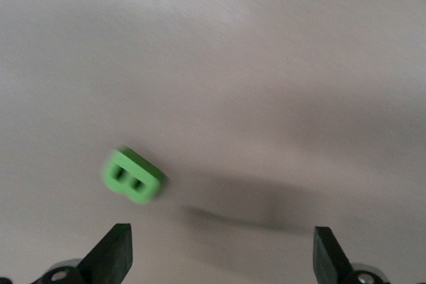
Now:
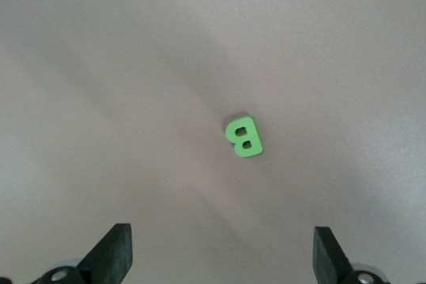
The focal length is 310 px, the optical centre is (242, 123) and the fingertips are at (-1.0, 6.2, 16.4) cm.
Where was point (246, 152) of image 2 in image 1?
[144, 196]
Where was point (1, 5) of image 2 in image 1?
out of view
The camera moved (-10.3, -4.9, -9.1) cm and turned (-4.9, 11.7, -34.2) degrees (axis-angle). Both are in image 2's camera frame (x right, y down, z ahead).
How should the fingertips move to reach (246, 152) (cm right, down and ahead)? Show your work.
Match in image 1: (144, 196)
Lens distortion: small
Corrected for the turn = (144, 196) rotated by (4.9, -11.7, 34.2) degrees = (54, 83)
Parallax in x = 54 - 246 = -192 px
Pixels from centre = 54 - 242 = -188 px
Depth = (focal length × move right - pixels from centre × move ahead) / parallax = (310 × (-10.3) - (-188) × (-9.1)) / (-192) = (-3193 - 1710.8) / (-192) = -4903.8 / (-192) = 25.5 cm
Right of the camera = (x - centre x) × depth / focal length = (246 - 242) × 25.5 / 310 = 0.3 cm
Down from the camera = (y - centre y) × depth / focal length = (152 - 123) × 25.5 / 310 = 2.4 cm
Offset = (right, down, depth) - fingertips = (0.3, 2.4, 25.5) - (-1.0, 6.2, 16.4) = (1.3, -3.8, 9.1) cm
Between the fingers? no
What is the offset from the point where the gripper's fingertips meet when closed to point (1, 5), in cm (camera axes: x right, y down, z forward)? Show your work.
Match in image 1: out of view, so can't triangulate
Estimated depth ≈ 25.0 cm
Right of the camera ≈ -19.7 cm
Down from the camera ≈ -9.6 cm
Offset = (right, down, depth) - fingertips = (-19.7, -9.6, 25.0) - (-1.0, 6.2, 16.4) = (-18.7, -15.8, 8.6) cm
Between the fingers? no
